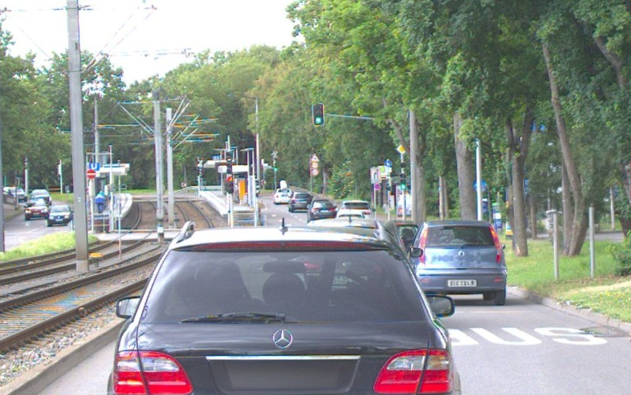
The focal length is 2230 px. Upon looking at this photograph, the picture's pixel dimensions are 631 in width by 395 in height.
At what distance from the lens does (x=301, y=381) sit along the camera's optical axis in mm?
10301

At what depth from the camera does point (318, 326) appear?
1039 cm

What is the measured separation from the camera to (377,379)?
10.2m

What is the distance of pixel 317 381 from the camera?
10.3 meters

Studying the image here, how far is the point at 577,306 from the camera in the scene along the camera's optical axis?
118 feet

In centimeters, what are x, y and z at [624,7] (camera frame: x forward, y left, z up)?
(3807, -527, 321)

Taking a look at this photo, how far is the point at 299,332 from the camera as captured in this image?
34.0 ft

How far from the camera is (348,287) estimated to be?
10.4 meters

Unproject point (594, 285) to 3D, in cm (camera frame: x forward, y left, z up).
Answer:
(3934, -494, -154)

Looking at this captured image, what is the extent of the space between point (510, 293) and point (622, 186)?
4692 millimetres

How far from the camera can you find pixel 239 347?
10254 millimetres

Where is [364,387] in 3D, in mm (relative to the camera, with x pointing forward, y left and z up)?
(10282, -224, -871)

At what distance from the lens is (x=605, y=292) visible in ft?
122
